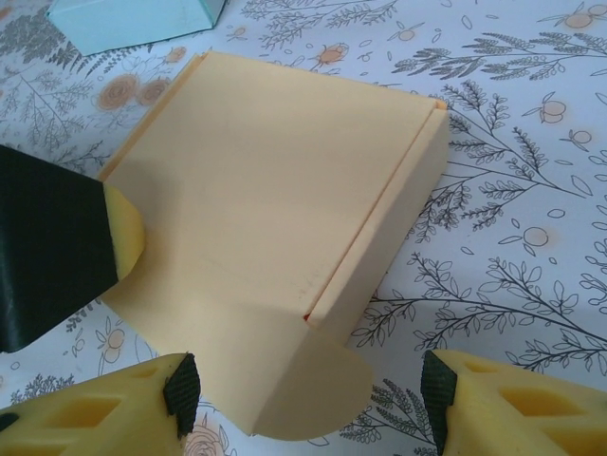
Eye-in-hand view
The straight-line distance between the gripper tips and the paper box at [279, 182] is 3.2 inches.
From the hand's current position, the teal box at [98, 26] is to the left.
In the pointing direction, the distance still to close between the jaws and the teal box at [98, 26] is 11.5 inches.
The TCP, moving up or down in the tool frame to center on the teal box at [98, 26], needs to go 3.8 inches up.
